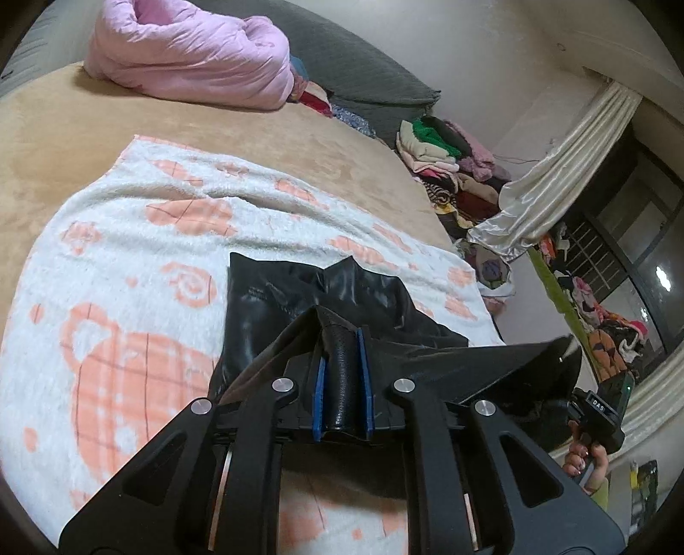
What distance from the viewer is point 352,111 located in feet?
5.387

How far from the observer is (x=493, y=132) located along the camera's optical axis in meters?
2.053

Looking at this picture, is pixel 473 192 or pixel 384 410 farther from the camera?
pixel 473 192

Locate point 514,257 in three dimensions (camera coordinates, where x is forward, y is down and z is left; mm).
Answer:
(1774, -130, -1370)

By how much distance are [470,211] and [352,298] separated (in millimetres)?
1727

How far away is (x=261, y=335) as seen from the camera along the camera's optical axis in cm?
25.9

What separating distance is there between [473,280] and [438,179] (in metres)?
0.997

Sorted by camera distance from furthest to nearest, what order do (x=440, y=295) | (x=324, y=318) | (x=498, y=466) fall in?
(x=440, y=295) > (x=324, y=318) > (x=498, y=466)

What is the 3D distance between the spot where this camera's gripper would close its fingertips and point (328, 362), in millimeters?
33

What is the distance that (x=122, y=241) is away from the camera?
0.242 meters

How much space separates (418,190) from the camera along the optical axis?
129.8 centimetres

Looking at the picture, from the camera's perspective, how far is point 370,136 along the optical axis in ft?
5.365

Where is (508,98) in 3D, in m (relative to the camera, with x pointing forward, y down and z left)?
(1.789, -1.741, -1.640)

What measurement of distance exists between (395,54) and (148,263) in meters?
2.213

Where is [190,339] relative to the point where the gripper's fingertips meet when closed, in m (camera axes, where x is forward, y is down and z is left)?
(0.108, 0.034, 0.160)

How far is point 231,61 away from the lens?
0.545 meters

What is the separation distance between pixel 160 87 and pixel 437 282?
99.3 centimetres

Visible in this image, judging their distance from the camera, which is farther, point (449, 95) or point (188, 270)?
point (449, 95)

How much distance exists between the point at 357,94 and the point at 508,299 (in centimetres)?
191.4

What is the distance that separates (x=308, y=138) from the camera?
34.99 inches

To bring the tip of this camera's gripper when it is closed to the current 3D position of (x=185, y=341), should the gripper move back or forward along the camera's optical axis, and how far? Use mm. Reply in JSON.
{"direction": "forward", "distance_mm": 102}

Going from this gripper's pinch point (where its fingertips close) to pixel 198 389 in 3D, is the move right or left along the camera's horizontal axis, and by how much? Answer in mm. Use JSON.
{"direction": "left", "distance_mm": 140}

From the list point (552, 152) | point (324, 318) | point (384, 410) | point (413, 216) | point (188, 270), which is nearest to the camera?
point (384, 410)

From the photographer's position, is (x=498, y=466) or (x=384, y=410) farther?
(x=384, y=410)

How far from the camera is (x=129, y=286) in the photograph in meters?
0.222

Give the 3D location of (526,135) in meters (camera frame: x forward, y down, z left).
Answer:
(1.874, -1.386, -1.829)

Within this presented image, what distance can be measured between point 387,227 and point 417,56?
1864 millimetres
